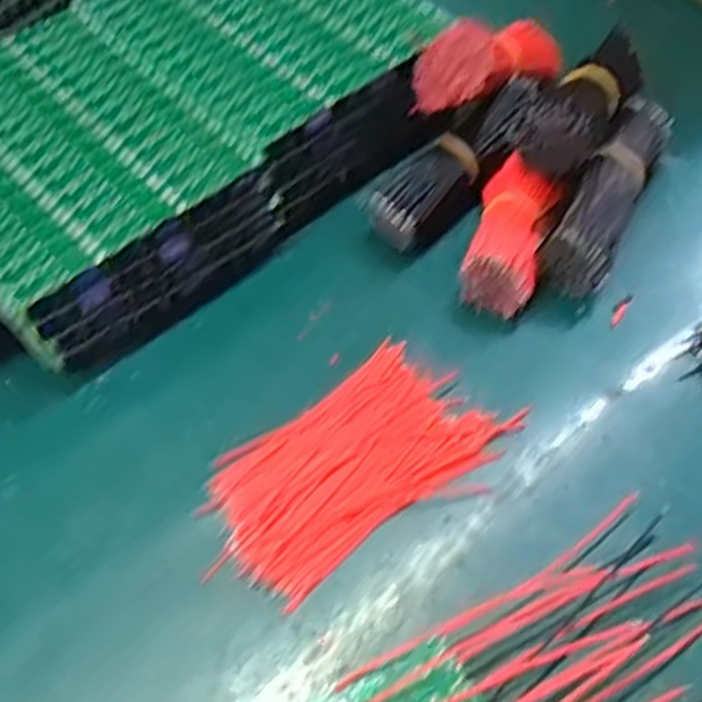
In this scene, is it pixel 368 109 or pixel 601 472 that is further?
pixel 368 109

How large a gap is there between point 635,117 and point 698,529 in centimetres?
19.4

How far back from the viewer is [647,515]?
0.336 meters

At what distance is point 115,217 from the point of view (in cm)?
35.8

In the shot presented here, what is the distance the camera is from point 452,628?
0.979 ft

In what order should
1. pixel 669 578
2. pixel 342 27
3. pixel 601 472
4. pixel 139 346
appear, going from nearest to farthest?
1. pixel 669 578
2. pixel 601 472
3. pixel 139 346
4. pixel 342 27

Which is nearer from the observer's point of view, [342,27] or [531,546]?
[531,546]

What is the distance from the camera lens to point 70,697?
0.294 m

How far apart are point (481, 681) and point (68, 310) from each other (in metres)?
0.213

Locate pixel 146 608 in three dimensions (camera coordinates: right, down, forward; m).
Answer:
(-0.075, 0.094, 0.313)

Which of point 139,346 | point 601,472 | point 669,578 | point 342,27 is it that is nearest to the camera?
point 669,578

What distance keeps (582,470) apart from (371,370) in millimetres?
93

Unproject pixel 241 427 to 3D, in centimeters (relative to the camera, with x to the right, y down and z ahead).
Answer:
(-4.5, 3.1, 35.5)

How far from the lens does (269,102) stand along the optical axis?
1.305 feet

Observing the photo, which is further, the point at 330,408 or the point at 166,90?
the point at 166,90

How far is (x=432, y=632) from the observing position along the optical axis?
30.2 centimetres

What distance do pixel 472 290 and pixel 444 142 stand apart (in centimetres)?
7.5

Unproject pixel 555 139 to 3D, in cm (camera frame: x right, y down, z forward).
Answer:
(8.5, -8.8, 38.4)

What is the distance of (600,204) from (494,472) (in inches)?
5.02

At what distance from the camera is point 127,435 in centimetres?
35.2

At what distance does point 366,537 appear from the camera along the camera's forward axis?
1.079ft

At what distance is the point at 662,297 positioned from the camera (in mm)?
395

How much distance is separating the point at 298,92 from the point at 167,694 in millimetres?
262
